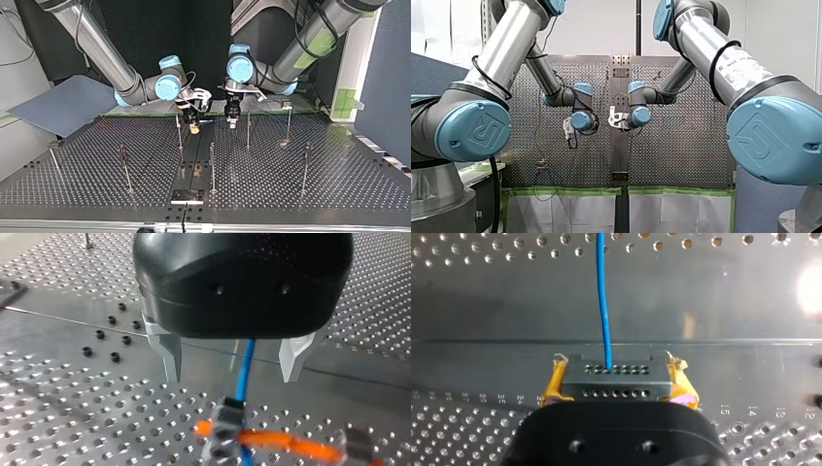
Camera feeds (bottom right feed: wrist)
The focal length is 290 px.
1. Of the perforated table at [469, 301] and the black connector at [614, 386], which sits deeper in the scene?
perforated table
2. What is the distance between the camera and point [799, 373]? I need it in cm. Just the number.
22.9
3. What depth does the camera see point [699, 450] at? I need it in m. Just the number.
0.072
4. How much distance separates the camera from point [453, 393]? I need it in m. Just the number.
0.316
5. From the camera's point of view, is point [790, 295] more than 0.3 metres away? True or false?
false
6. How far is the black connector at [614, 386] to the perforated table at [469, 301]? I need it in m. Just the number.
0.228
